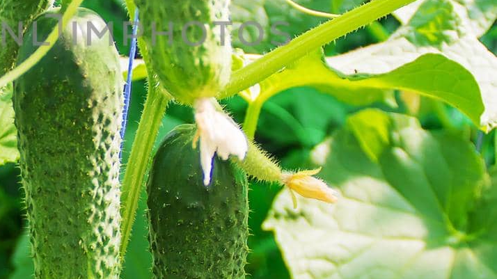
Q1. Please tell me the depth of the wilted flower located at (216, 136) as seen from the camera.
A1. 38.5 centimetres

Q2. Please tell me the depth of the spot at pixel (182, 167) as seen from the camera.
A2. 45.4 centimetres

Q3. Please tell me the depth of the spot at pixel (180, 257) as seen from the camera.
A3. 45.3 centimetres

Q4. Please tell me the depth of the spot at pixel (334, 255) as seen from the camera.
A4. 61.8 centimetres

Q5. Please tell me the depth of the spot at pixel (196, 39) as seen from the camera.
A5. 38.3 centimetres

